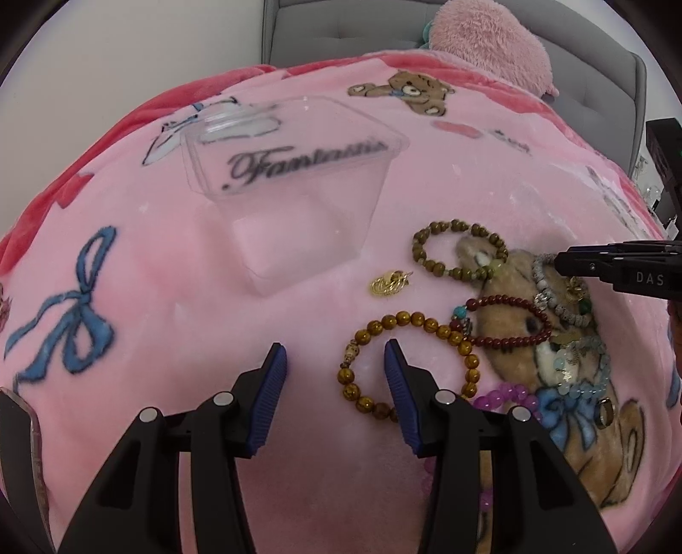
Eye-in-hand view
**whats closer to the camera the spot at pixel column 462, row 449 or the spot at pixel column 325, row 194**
spot at pixel column 462, row 449

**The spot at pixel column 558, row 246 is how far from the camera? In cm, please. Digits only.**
17.5

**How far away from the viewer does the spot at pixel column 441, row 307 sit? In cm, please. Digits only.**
14.2

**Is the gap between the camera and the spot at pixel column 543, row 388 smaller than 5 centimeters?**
No

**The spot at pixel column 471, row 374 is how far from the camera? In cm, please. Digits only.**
11.3

